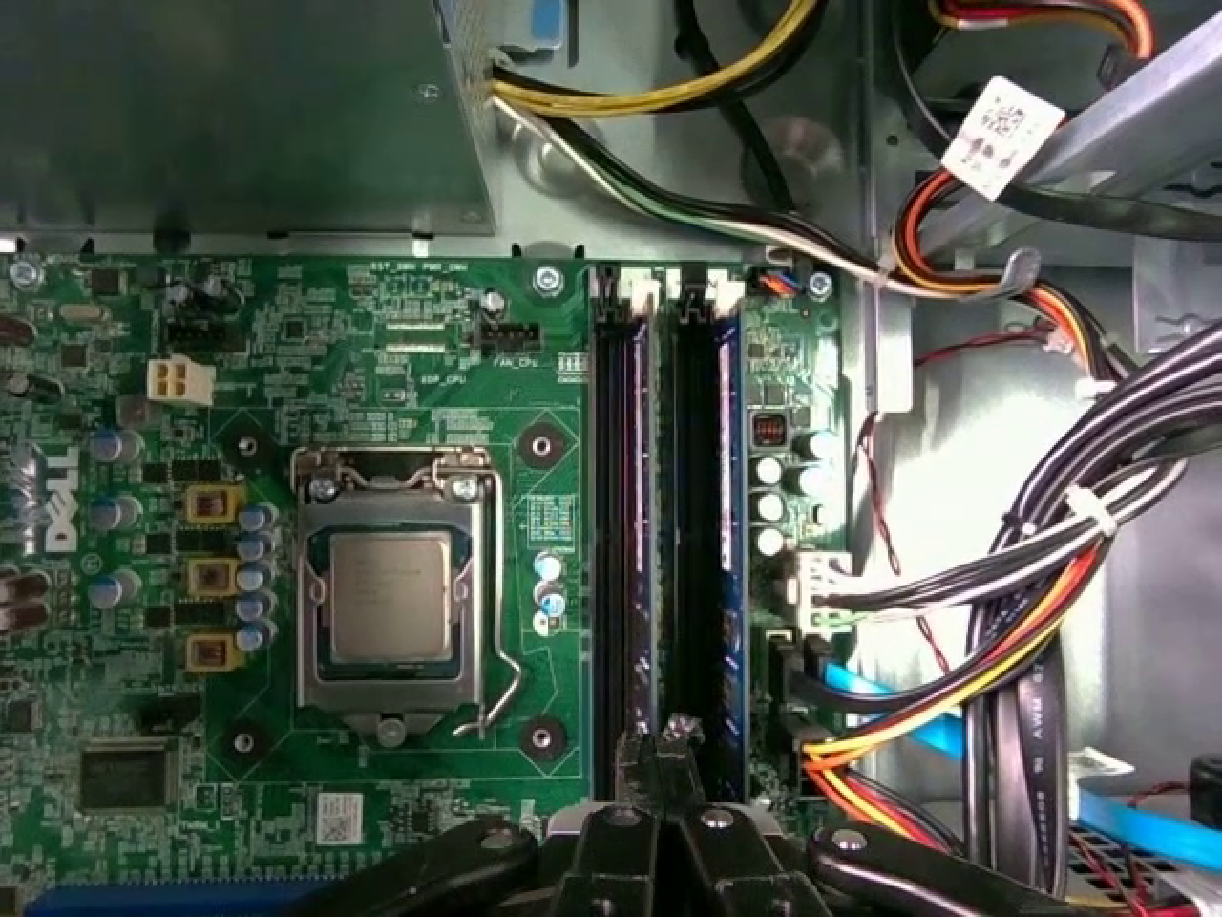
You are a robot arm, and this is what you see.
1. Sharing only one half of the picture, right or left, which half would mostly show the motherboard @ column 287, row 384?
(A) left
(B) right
A
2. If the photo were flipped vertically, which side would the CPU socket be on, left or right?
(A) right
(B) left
B
